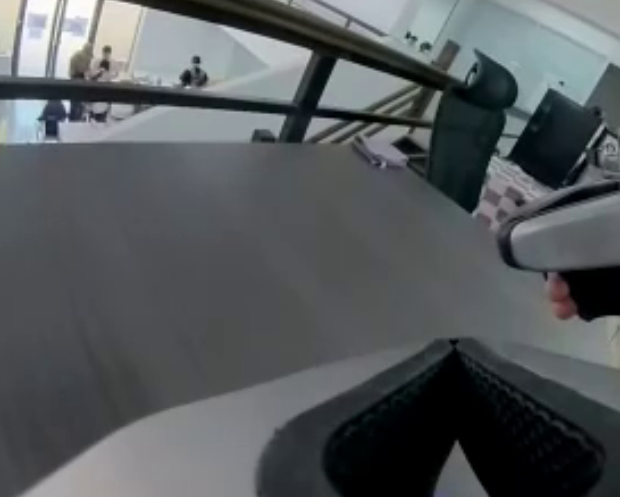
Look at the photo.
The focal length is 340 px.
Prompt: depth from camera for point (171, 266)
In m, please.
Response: approx. 0.426m

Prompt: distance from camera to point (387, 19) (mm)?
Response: approx. 4256mm

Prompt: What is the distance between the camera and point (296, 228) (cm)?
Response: approx. 56.6cm

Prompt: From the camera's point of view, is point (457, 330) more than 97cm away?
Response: no

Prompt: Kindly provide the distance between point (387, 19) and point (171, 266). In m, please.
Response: approx. 5.207m

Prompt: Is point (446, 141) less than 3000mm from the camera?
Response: yes

